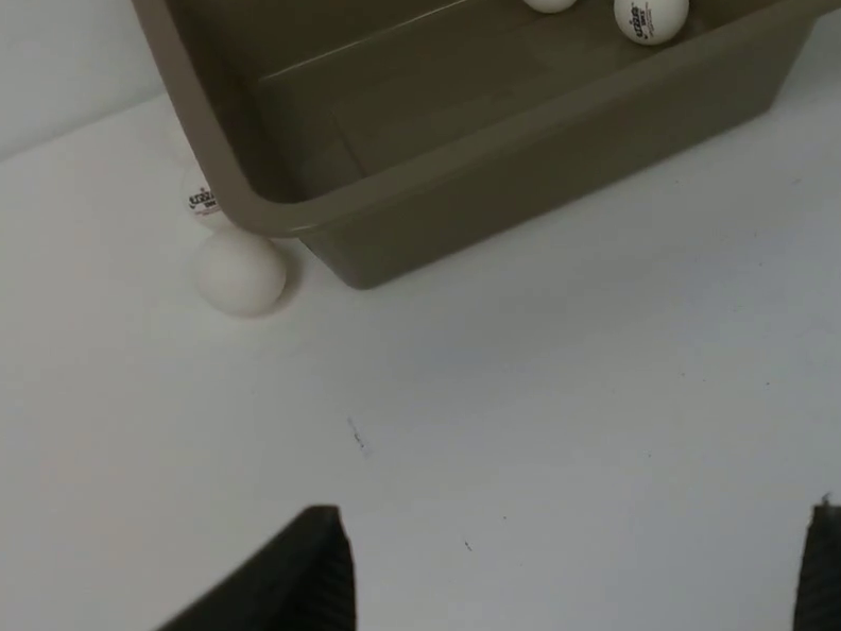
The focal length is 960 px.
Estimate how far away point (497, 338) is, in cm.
44.9
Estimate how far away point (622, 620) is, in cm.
37.3
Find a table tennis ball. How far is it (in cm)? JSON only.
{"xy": [239, 271], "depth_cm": 43.9}
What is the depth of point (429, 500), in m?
0.404
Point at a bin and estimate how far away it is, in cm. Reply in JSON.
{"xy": [550, 174], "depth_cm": 43.9}
